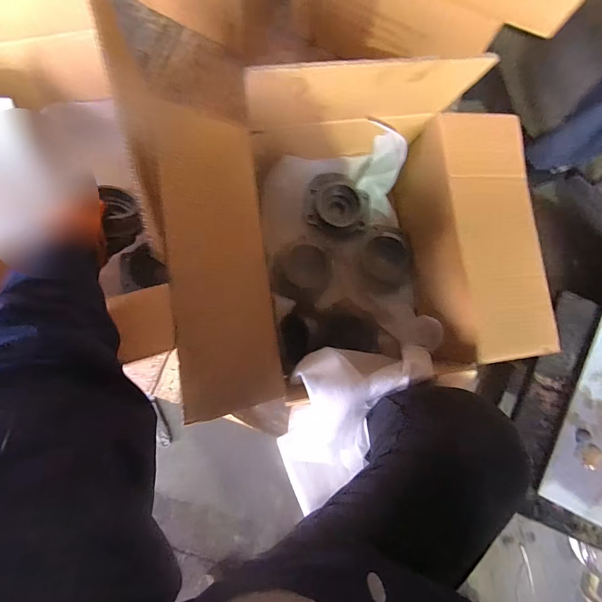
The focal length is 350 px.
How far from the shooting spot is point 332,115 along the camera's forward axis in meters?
0.46

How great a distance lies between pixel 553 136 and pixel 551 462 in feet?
1.91

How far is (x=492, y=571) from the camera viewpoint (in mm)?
785

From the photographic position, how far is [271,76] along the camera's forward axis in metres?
0.37

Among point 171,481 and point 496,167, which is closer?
point 496,167

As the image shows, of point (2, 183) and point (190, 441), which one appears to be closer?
point (2, 183)

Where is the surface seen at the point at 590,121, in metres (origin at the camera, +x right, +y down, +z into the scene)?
(0.494, -0.306, 0.598)

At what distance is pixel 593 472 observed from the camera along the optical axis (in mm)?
536

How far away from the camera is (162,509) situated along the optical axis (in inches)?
28.62

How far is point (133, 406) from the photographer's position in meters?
0.27

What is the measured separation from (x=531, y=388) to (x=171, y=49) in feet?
3.07

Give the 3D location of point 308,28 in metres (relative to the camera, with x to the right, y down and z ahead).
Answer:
(0.017, -0.583, 0.752)

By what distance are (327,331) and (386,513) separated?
0.971 feet

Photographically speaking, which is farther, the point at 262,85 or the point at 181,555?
the point at 181,555

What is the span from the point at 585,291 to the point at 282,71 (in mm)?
1011

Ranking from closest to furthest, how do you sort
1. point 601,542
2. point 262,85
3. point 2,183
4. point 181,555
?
point 262,85 → point 2,183 → point 601,542 → point 181,555

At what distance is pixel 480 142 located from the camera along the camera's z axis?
526 millimetres

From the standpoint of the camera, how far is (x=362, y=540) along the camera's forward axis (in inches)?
14.62

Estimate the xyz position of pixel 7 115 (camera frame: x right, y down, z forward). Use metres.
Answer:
(-0.383, -0.242, 0.457)

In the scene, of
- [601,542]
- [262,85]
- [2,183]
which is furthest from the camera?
[601,542]

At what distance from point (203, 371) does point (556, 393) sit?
21.29 inches

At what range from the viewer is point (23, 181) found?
509mm

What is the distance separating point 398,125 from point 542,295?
0.34 metres
